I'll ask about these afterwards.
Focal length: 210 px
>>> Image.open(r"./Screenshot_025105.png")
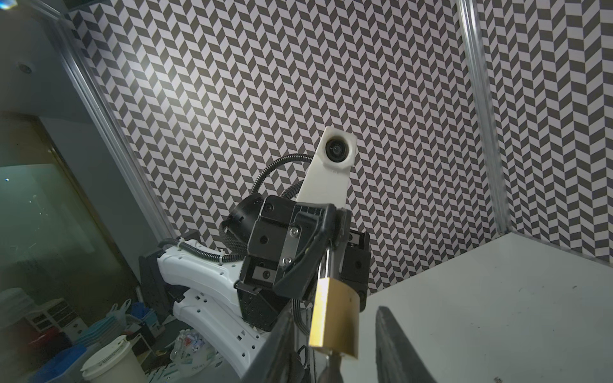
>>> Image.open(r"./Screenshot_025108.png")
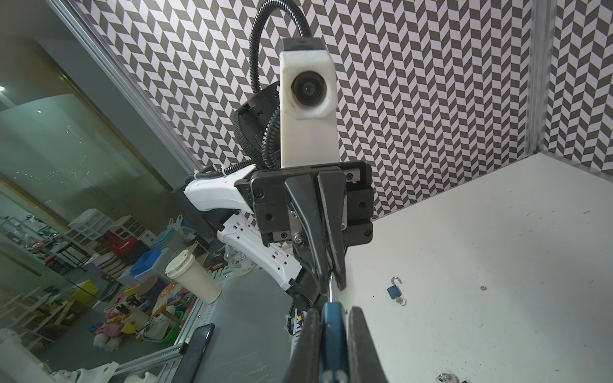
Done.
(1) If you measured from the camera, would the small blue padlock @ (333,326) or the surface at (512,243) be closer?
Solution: small blue padlock @ (333,326)
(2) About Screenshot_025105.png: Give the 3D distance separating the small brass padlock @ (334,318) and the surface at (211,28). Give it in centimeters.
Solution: 71.4
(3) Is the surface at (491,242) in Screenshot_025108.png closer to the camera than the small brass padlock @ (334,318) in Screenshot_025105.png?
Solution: No.
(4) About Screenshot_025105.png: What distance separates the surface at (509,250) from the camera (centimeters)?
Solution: 62.3
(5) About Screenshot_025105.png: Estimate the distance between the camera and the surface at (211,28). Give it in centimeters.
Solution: 54.0
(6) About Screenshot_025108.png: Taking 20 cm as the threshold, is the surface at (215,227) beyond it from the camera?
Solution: Yes.
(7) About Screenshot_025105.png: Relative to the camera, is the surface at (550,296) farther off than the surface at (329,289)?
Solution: Yes.
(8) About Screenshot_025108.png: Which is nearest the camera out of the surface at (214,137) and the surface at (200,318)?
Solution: surface at (214,137)
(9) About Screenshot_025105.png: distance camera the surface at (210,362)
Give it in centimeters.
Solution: 62.5
